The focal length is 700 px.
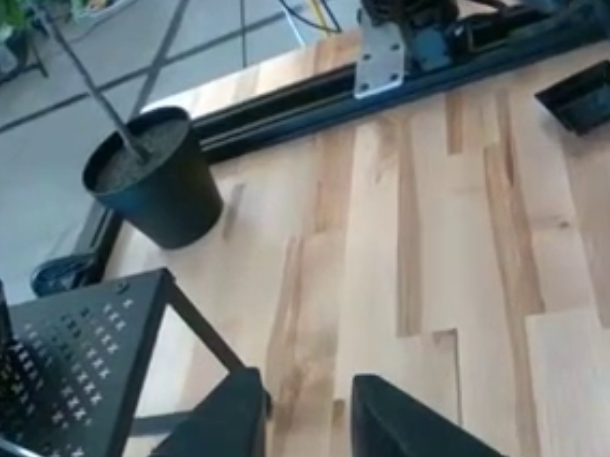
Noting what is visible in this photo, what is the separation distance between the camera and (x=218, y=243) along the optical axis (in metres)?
0.66

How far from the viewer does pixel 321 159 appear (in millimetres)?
680

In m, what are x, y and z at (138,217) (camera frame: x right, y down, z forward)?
(-0.156, -0.010, 0.643)

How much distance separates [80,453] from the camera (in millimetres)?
326

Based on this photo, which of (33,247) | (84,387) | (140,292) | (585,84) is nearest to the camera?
(84,387)

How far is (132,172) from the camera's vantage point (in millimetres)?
639

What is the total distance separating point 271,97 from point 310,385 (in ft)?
1.25

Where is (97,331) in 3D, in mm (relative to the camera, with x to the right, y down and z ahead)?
(-119, 59, 388)

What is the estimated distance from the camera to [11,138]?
3408 mm

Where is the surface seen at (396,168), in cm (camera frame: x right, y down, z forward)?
(7.8, -5.1, 62.2)

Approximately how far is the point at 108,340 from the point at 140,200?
26.1 cm

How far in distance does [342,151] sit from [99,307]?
0.34 m

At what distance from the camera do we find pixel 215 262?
64.0cm

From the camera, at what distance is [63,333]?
400 mm

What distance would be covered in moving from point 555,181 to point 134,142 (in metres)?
0.36

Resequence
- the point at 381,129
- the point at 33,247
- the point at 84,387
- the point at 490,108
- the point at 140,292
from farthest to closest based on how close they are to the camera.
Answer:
the point at 33,247 → the point at 381,129 → the point at 490,108 → the point at 140,292 → the point at 84,387

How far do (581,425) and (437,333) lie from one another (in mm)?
114

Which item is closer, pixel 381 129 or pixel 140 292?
pixel 140 292

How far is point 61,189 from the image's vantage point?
2771 mm

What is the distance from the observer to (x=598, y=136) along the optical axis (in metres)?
0.55

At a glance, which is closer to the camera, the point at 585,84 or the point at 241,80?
the point at 585,84

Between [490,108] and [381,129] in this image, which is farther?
[381,129]

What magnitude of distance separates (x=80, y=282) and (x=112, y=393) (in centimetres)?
35.5
